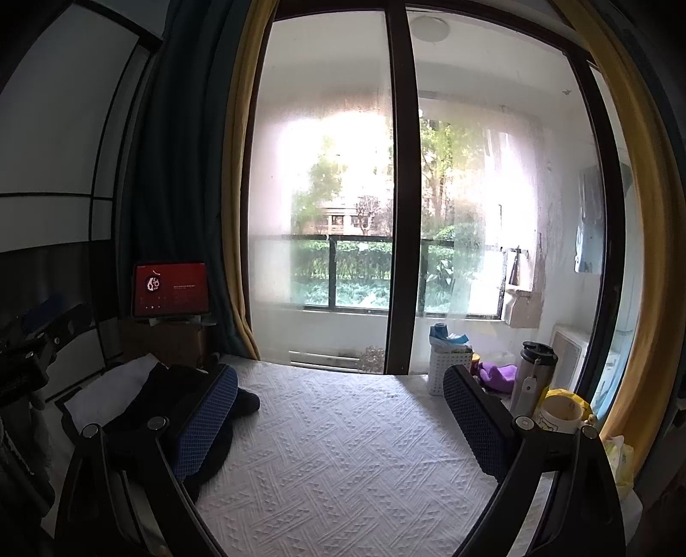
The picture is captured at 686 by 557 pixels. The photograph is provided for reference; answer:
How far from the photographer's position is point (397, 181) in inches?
25.53

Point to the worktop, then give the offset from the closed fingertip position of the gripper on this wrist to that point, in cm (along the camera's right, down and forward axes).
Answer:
(343, 462), offset (0.4, 24.3, 25.0)

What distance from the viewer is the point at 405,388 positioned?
2.033 feet

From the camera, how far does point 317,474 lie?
0.350 meters

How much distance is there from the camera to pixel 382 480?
0.336 m

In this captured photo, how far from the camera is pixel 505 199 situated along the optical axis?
0.615 meters

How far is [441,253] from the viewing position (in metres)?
0.678

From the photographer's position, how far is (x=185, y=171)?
588 millimetres

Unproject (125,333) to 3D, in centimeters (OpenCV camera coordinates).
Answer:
(-60.5, 10.9, 56.3)

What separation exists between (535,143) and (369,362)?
0.894 meters

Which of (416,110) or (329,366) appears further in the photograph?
(329,366)

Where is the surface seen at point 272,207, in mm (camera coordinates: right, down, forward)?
(-196, -256, 729)

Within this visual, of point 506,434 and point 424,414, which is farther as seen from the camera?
point 424,414

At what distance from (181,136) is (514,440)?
0.876m

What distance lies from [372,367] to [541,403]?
20.34 inches

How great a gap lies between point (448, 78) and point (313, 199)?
0.596 m

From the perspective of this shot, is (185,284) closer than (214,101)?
No

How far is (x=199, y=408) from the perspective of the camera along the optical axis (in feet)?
0.244
